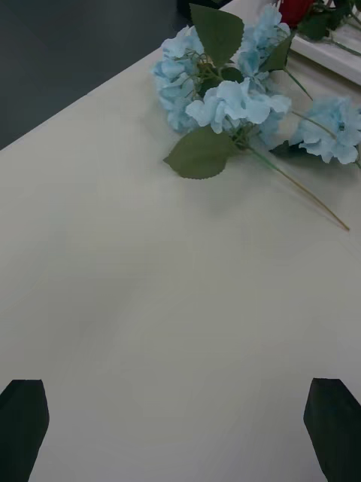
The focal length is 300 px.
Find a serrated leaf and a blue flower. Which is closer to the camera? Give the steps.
Serrated leaf: at (219, 35), depth ≈ 42.6 cm
Blue flower: at (227, 106), depth ≈ 38.0 cm
Comparison: 38.0 < 42.6
Closer: blue flower
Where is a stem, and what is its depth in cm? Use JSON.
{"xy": [268, 163], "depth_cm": 47.5}
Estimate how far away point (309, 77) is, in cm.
60.9
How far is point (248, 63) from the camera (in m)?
0.498
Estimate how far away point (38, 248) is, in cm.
37.0
